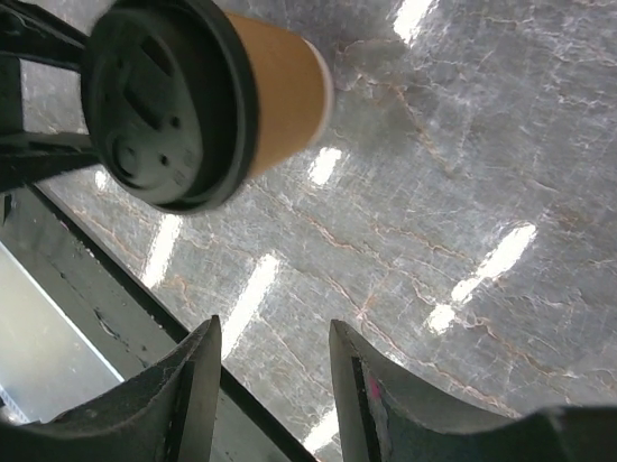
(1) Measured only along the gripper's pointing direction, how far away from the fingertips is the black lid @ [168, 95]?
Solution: 0.066 m.
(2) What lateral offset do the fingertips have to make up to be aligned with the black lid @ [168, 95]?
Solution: Left by 0.037 m.
